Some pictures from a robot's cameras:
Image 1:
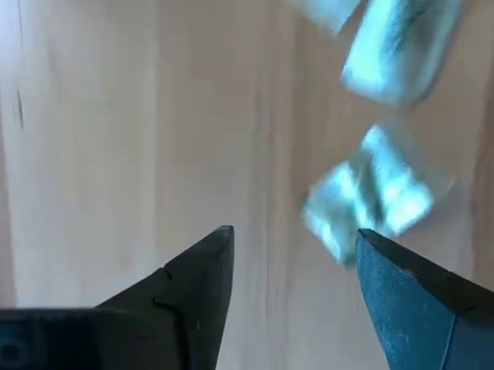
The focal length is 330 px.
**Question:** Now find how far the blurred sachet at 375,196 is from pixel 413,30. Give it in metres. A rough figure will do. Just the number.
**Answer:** 0.06

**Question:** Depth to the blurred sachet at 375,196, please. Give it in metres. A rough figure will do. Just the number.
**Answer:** 0.13

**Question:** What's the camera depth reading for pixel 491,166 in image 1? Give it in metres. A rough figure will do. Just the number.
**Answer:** 0.12

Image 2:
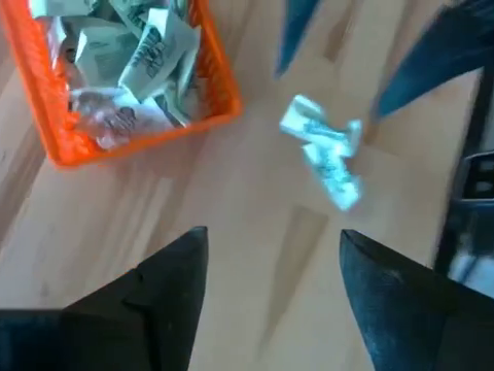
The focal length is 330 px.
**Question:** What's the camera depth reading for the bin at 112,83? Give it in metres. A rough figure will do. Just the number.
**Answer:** 0.20

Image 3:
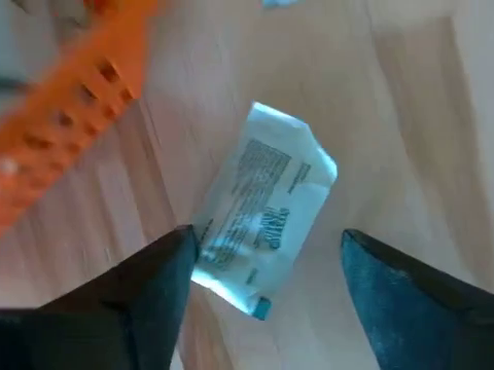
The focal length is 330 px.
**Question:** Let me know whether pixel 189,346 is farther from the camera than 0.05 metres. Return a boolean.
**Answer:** true

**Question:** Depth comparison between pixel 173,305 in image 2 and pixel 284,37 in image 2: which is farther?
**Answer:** pixel 284,37 in image 2

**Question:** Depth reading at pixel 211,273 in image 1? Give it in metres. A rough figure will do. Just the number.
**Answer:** 0.08

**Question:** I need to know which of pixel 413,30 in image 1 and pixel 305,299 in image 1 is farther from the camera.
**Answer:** pixel 305,299 in image 1

